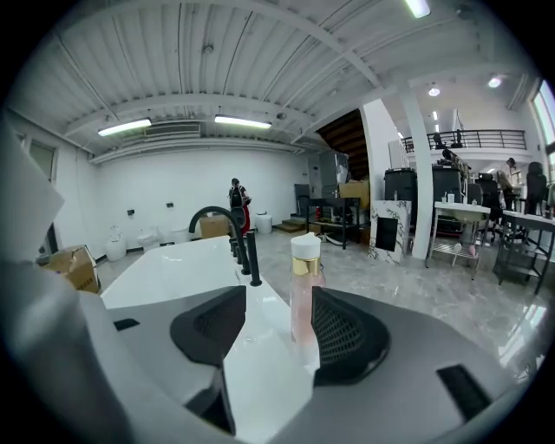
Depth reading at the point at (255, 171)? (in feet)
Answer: 12 ft.
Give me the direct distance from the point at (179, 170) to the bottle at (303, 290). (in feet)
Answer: 13 ft.
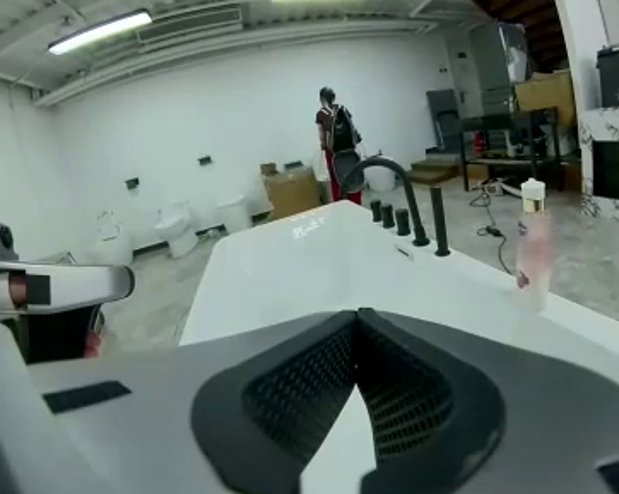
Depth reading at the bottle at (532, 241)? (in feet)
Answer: 1 ft.
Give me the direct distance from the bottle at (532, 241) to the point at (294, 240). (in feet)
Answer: 4 ft.
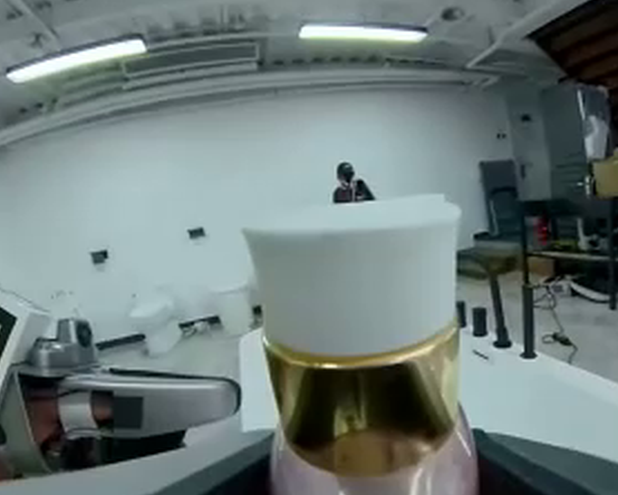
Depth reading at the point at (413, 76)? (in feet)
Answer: 12 ft.
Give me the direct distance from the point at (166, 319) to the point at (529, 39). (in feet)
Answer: 16 ft.
